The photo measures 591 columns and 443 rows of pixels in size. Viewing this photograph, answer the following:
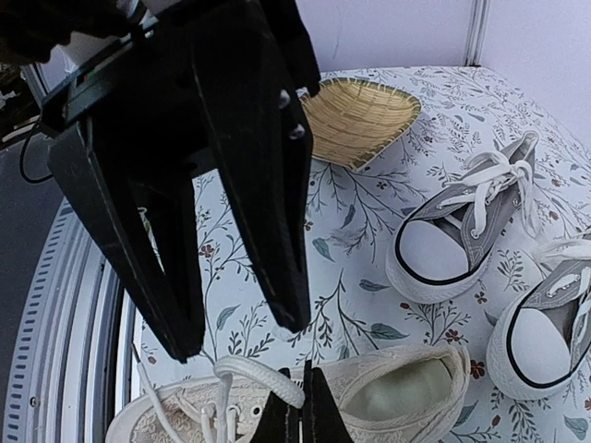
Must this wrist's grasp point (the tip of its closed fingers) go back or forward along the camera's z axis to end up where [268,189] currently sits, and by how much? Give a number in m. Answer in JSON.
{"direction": "back", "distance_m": 0.021}

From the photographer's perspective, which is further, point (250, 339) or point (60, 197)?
point (60, 197)

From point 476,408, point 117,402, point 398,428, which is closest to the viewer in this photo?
point 398,428

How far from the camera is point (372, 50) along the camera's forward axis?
62.5cm

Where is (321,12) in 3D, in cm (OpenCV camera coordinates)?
(5.1, -42.2, 54.6)

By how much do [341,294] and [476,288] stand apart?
12.8cm

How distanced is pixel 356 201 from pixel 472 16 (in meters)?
0.629

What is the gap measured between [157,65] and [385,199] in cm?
29.7

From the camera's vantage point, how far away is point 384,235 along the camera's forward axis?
305 mm

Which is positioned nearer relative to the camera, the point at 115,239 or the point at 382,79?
the point at 115,239

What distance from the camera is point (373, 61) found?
0.646m

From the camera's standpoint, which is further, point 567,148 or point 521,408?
point 567,148

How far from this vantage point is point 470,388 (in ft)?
0.648

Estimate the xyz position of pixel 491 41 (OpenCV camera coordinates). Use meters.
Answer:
(0.460, -0.418, 0.563)

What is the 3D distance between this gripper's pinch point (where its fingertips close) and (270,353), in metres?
0.154

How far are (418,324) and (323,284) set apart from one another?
3.56 inches

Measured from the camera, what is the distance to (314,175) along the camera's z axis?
370mm

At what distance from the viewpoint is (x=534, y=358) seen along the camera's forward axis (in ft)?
0.545

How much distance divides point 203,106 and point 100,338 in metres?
0.282

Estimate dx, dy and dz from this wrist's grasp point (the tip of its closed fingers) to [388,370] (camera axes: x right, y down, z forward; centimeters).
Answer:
(4.9, 3.1, 6.2)

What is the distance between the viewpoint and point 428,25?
0.586m

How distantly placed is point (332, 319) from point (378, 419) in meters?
0.115

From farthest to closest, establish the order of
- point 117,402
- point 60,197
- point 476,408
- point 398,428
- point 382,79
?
point 382,79 > point 60,197 > point 117,402 > point 476,408 > point 398,428

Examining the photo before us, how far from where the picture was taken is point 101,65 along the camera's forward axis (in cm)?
7.8

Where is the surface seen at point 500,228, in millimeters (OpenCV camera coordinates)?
(189, 9, 251)

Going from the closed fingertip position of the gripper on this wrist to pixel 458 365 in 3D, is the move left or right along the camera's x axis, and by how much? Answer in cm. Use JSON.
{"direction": "right", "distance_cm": 8.2}

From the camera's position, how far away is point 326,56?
2.049 ft
